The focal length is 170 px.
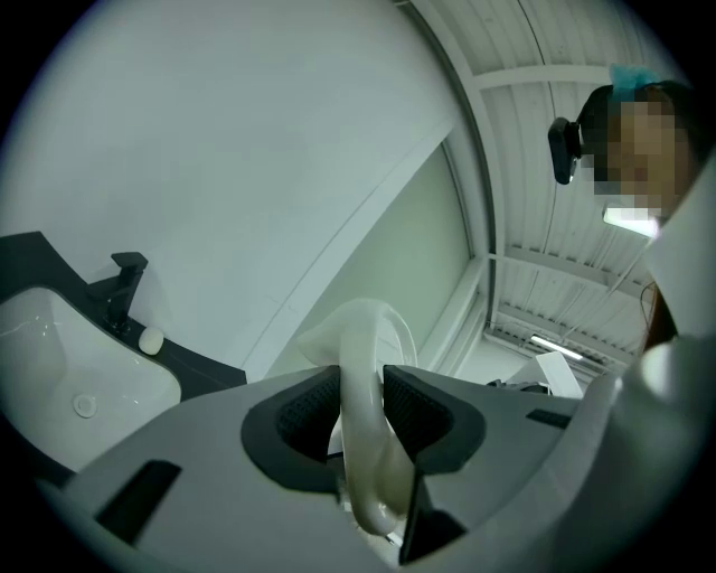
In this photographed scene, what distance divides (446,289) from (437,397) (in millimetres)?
1913

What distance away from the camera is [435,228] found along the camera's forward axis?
3.984 ft

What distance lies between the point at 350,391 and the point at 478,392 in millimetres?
70

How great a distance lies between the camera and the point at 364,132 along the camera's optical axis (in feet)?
1.513

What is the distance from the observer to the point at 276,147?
0.339 metres

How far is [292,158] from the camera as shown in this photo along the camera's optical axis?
1.226ft

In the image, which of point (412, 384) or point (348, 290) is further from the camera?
point (348, 290)

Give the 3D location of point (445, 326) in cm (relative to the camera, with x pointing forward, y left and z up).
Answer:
(179.8, -100.4, -47.0)

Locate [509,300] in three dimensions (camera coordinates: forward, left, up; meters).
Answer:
(2.619, -2.908, -0.288)

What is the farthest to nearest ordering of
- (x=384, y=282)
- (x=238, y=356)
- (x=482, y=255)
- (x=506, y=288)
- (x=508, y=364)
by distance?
(x=508, y=364), (x=506, y=288), (x=482, y=255), (x=384, y=282), (x=238, y=356)

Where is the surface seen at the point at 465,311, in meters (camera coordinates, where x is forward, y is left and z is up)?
(2.509, -1.773, -0.433)

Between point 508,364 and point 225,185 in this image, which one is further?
point 508,364

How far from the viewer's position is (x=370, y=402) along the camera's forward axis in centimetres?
9.0

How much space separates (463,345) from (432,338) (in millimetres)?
1231

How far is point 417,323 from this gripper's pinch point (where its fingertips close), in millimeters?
1522

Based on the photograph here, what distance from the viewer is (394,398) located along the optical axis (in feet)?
0.272

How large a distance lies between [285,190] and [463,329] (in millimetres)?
3139

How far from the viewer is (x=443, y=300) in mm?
1757

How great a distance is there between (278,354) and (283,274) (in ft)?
0.902

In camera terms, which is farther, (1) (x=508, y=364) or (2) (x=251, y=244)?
(1) (x=508, y=364)

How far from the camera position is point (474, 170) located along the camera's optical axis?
1.024 meters

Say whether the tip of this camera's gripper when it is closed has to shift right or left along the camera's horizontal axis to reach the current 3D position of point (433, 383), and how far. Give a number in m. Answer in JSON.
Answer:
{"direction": "right", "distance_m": 0.027}

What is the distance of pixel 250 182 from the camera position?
335 mm

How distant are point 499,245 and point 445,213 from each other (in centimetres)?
98.8

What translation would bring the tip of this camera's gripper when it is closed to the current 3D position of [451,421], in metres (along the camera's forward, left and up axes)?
(-0.065, -0.024, 0.006)

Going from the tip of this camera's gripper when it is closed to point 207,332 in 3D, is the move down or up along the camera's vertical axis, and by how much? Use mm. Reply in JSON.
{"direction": "down", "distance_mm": 76}

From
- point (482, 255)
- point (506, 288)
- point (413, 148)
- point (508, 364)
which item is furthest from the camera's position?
point (508, 364)
